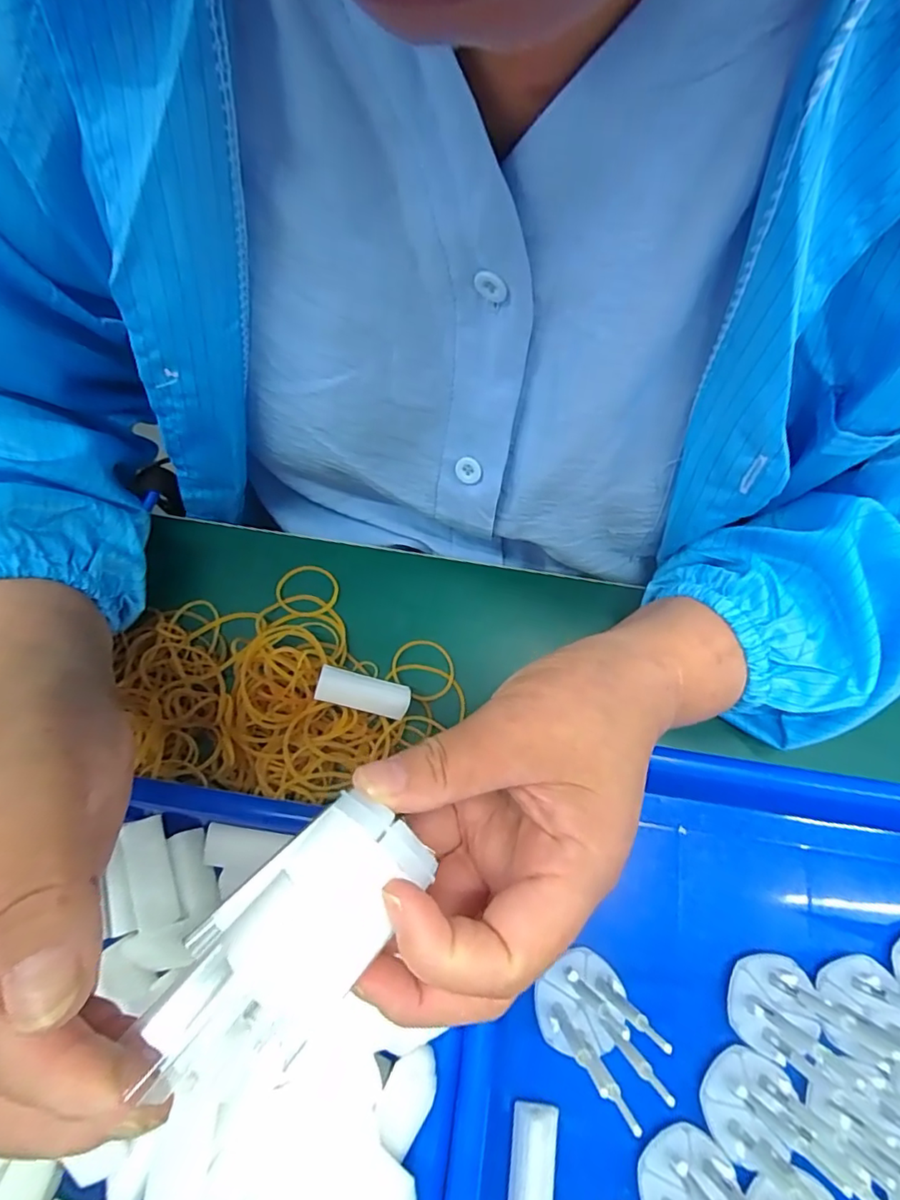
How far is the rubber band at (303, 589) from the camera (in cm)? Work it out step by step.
Opposite edges: (274, 589), (339, 589)
Physical size ≈ 3.6 cm
Size in the image = 339 - 274 = 65 px
Focal length ≈ 540 px
Distance = focal length × physical size / size in the image = 540 × 3.6 / 65 = 29.9 cm
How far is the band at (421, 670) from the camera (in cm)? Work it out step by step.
Opposite edges: (387, 672), (455, 672)
Physical size ≈ 3.6 cm
Size in the image = 455 - 387 = 68 px
Distance = focal length × physical size / size in the image = 540 × 3.6 / 68 = 28.6 cm
